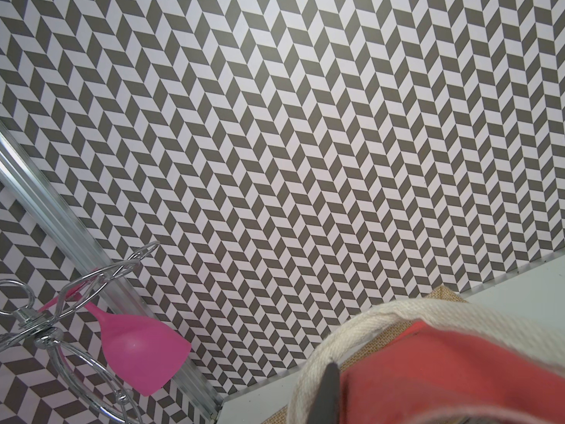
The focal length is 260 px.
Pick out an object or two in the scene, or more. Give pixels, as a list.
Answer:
- cream handle (398, 315)

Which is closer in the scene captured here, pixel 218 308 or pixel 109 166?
pixel 109 166

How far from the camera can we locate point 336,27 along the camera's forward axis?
373mm

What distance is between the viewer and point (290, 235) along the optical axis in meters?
0.458

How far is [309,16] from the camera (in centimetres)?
37.5

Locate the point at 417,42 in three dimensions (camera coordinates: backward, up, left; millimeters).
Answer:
(-363, 233, -199)

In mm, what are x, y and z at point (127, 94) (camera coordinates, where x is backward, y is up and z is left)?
(-430, 156, 217)

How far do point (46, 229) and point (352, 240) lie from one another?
1.572ft

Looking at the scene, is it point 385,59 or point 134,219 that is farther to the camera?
point 134,219

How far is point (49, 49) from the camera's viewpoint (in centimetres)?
42.4

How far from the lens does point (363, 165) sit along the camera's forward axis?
1.363ft

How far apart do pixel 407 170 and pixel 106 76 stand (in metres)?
0.466

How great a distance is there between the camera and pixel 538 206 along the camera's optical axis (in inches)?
15.62

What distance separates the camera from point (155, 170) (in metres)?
0.455

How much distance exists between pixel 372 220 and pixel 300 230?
0.129 metres

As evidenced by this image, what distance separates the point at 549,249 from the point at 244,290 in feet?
1.939

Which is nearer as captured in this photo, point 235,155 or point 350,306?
point 235,155

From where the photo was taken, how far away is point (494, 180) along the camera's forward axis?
39.6 cm
